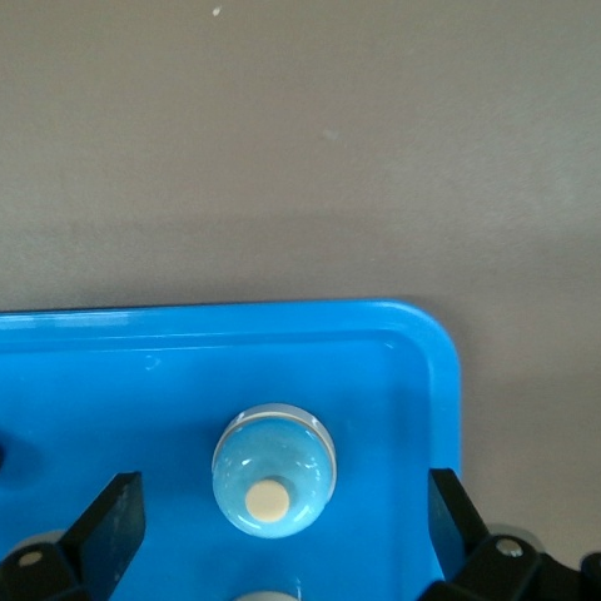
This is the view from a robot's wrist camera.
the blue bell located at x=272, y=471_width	6 centimeters.
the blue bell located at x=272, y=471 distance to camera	22 centimeters.
